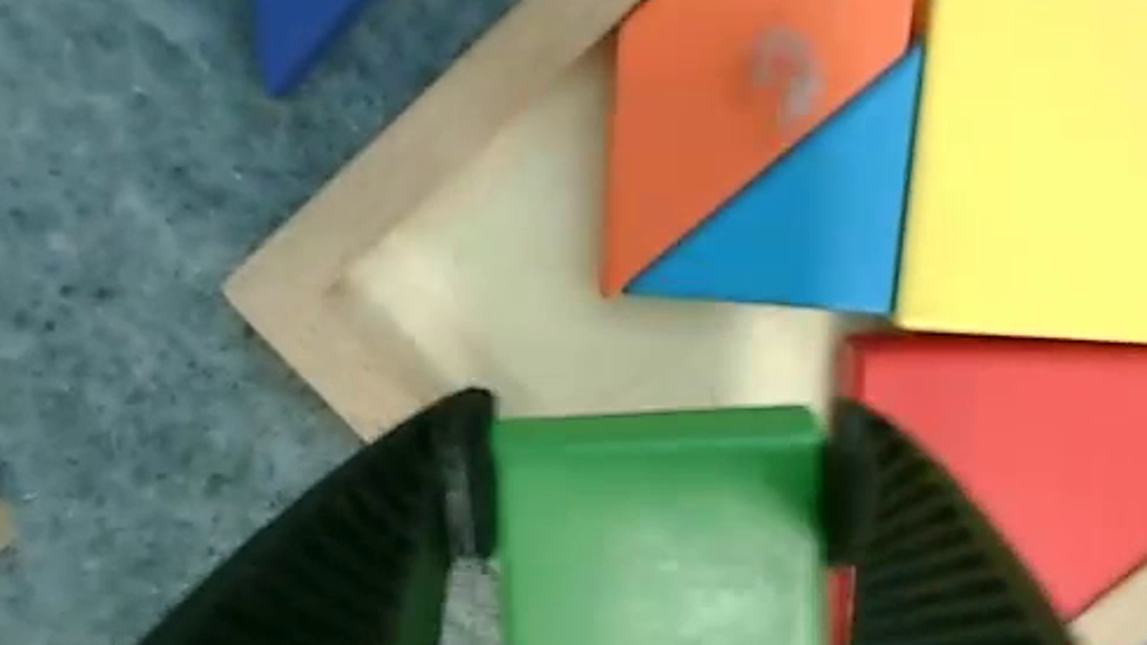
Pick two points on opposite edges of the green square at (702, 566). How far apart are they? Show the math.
True size ≈ 3.4 cm
Edge pixels: (503, 574), (822, 562)
Apparent size = √((822 - 503)² + (574 - 562)²) = 319 px
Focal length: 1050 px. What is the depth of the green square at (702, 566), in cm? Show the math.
Depth = focal length × true size / apparent size = 1050 × 3.4 / 319 = 11.2 cm
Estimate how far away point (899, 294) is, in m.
0.14
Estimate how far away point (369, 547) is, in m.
0.10
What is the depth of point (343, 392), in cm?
14.0
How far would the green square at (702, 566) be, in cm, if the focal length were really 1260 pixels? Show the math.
Depth = focal length × true size / apparent size = 1260 × 3.4 / 319 = 13.4 cm
